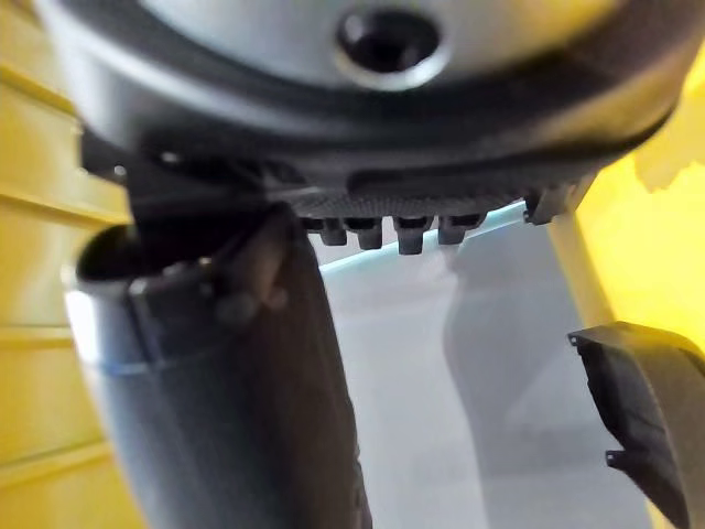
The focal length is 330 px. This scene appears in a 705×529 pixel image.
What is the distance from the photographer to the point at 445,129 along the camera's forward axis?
62 millimetres

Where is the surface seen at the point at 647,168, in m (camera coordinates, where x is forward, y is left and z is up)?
(0.101, -0.088, 0.031)

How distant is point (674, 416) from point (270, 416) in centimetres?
9.9

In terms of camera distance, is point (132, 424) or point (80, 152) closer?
point (80, 152)

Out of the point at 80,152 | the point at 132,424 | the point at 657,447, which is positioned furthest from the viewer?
the point at 657,447

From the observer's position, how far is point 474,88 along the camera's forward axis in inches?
2.36

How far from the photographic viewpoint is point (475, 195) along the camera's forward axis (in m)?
0.061

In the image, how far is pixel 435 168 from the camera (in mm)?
64

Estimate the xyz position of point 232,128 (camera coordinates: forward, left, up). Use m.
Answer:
(0.062, 0.023, 0.026)

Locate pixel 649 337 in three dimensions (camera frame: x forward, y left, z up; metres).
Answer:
(0.080, -0.071, -0.017)

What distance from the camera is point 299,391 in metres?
0.073

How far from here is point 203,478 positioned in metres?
0.066

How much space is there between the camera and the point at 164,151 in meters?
0.063

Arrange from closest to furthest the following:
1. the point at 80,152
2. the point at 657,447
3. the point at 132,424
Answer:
the point at 80,152, the point at 132,424, the point at 657,447

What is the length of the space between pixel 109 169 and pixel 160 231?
0.021 metres

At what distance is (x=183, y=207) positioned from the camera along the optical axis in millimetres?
67

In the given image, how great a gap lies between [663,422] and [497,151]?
0.086m

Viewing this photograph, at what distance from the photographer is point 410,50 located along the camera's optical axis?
0.059m

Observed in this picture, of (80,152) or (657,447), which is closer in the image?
(80,152)

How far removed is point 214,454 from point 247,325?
0.026 m

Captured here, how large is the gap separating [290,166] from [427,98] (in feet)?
0.096

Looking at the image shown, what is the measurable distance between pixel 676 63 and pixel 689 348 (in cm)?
7.4
